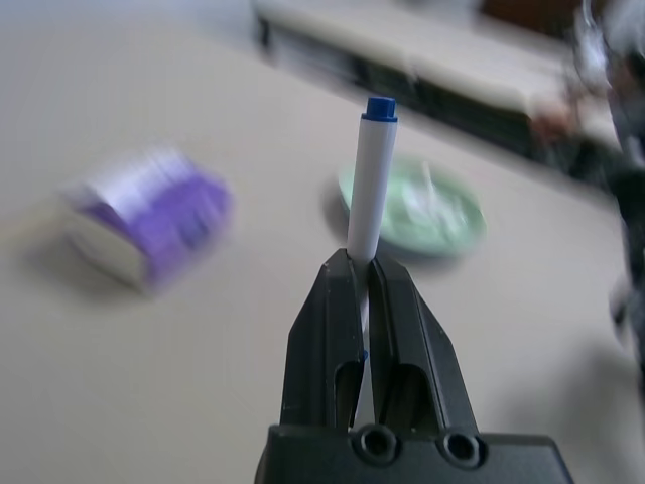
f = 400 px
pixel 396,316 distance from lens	9.5 centimeters.
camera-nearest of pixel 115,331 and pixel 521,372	Pixel 115,331.
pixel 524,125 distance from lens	96.0 centimeters.
